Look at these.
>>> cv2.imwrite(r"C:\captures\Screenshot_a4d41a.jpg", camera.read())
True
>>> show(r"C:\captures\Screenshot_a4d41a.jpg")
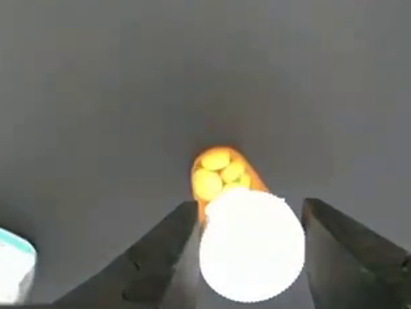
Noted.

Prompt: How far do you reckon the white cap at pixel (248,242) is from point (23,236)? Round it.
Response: 11 centimeters.

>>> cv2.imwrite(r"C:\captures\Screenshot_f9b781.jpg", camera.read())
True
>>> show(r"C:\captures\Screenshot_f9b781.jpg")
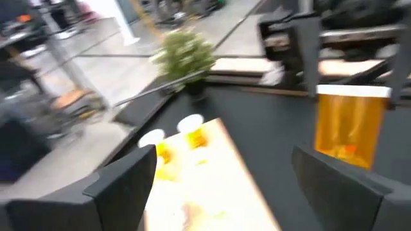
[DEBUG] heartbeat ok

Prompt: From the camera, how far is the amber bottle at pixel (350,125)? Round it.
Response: 15 centimeters.

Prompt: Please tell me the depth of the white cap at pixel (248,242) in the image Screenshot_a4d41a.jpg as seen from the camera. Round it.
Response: 10 centimeters.

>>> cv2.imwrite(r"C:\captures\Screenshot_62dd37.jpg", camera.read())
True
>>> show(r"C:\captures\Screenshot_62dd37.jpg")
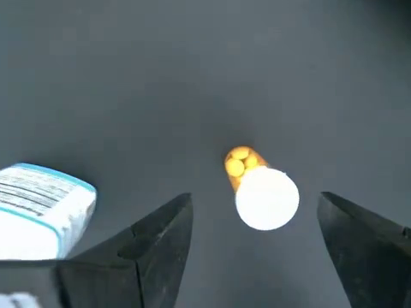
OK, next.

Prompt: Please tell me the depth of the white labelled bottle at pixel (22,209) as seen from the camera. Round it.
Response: 13 centimeters.

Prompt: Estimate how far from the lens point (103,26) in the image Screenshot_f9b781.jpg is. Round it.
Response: 543 centimeters.

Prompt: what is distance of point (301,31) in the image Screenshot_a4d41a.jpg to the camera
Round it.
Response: 15 centimeters.

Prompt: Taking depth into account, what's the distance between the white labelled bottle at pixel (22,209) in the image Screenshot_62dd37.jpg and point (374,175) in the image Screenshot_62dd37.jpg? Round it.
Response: 21 centimeters.

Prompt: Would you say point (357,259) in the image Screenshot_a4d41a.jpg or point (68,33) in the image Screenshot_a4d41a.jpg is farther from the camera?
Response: Point (68,33) in the image Screenshot_a4d41a.jpg.

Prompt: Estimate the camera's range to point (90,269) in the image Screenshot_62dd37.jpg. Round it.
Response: 4 centimeters.

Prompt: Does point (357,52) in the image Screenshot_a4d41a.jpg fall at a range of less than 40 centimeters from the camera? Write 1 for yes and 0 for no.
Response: 1

